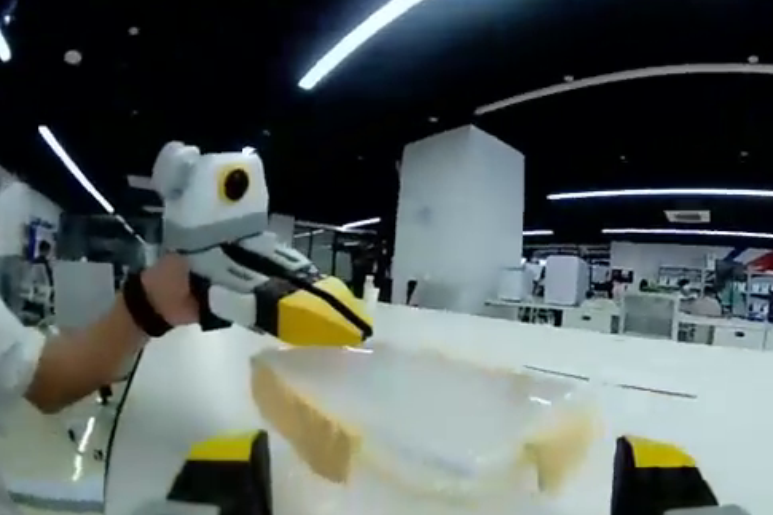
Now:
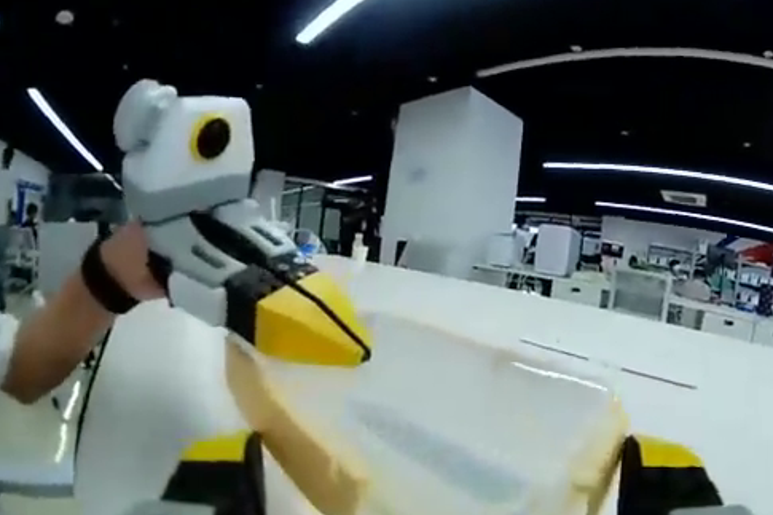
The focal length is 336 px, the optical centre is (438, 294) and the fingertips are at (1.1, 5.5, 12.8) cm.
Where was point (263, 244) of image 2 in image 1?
[284, 262]
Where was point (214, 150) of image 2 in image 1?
[237, 194]
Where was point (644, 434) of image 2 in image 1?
[637, 436]
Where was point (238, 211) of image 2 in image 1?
[260, 241]
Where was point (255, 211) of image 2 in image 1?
[275, 240]
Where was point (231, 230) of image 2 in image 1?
[256, 254]
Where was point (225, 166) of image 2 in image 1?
[247, 207]
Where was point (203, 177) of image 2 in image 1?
[230, 216]
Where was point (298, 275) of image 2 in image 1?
[313, 279]
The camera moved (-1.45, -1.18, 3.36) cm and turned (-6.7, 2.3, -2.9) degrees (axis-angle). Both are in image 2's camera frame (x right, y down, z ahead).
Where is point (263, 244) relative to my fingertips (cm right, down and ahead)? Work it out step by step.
In image 1: (284, 262)
Lens distortion: too large to triangulate
Depth ~ 15.6 cm
Right of the camera ~ -9.1 cm
Down from the camera ~ -2.6 cm
From the fingertips = (right, down, depth) - fingertips = (-9.1, -2.6, 15.6) - (1.1, 5.5, 12.8) = (-10.2, -8.1, 2.8) cm
Between the fingers? no
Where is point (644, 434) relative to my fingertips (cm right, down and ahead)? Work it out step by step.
In image 1: (637, 436)
Lens distortion: too large to triangulate
Depth ~ 24.2 cm
Right of the camera ~ 18.6 cm
Down from the camera ~ 12.7 cm
From the fingertips = (right, down, depth) - fingertips = (18.6, 12.7, 24.2) - (1.1, 5.5, 12.8) = (17.5, 7.2, 11.4) cm
Between the fingers? no
